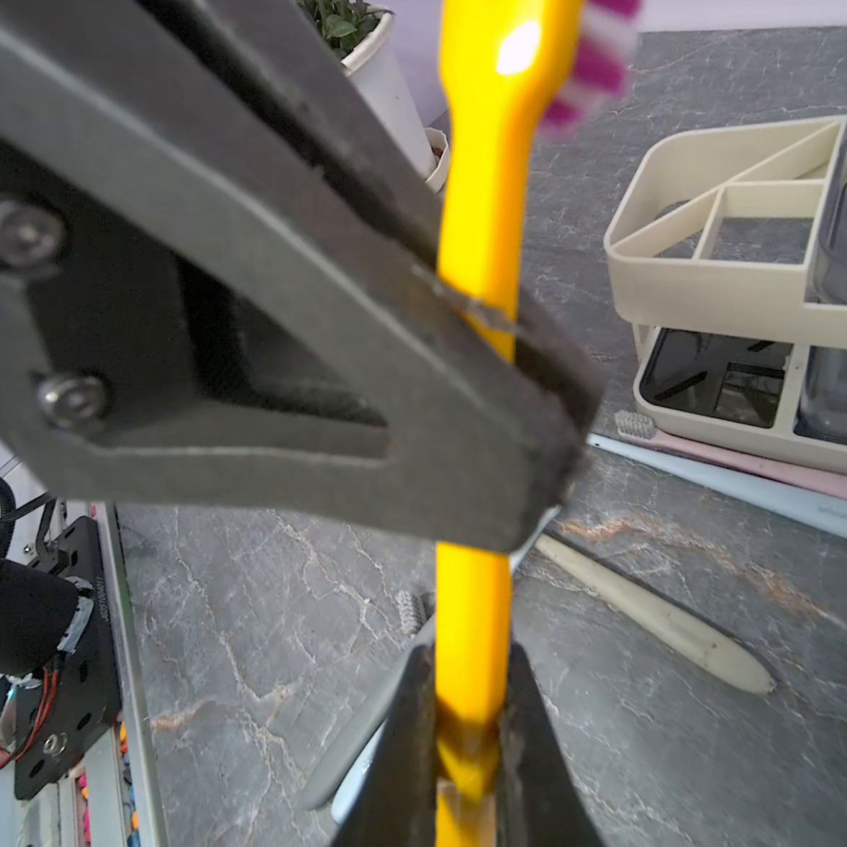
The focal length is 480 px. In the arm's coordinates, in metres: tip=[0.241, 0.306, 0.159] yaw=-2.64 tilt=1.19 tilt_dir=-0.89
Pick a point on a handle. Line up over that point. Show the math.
Handle: pixel (473, 603)
Spot straight below the gripper: (603, 762)
Offset right in the picture: about 0.016 m (measured parallel to the ground, though from here the point appears left of the landing spot)
Offset up in the picture: about 0.002 m
Picture right, in the arm's axes = (cos(yaw), sin(yaw)) = (cos(-2.64), sin(-2.64)) = (-0.877, -0.481)
Picture up, in the arm's axes = (-sin(yaw), cos(yaw)) = (0.481, -0.877)
Move = offset right * picture right + offset up * picture up = 0.016 * (-0.877, -0.481) + 0.002 * (0.481, -0.877) = (-0.013, -0.009) m
New position = tip + move = (0.241, 0.306) + (-0.013, -0.009) = (0.228, 0.297) m
Distance to move = sqrt((-0.013)^2 + (-0.009)^2) = 0.016 m
Lined up to begin with (within 0.02 m)? 0.016 < 0.02, so yes
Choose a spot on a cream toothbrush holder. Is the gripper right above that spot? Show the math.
Cream toothbrush holder: pixel (630, 283)
Spot straight below the gripper: (603, 762)
Offset right in the picture: about 0.055 m
Offset up in the picture: about 0.138 m
Picture right, in the arm's axes = (cos(yaw), sin(yaw)) = (cos(-2.64), sin(-2.64)) = (-0.877, -0.481)
Picture up, in the arm's axes = (-sin(yaw), cos(yaw)) = (0.481, -0.877)
Move = offset right * picture right + offset up * picture up = 0.055 * (-0.877, -0.481) + 0.138 * (0.481, -0.877) = (0.018, -0.147) m
New position = tip + move = (0.241, 0.306) + (0.018, -0.147) = (0.259, 0.159) m
Distance to move = sqrt(0.018^2 + (-0.147)^2) = 0.148 m
Lined up (within 0.02 m)? 0.148 >= 0.02, so no
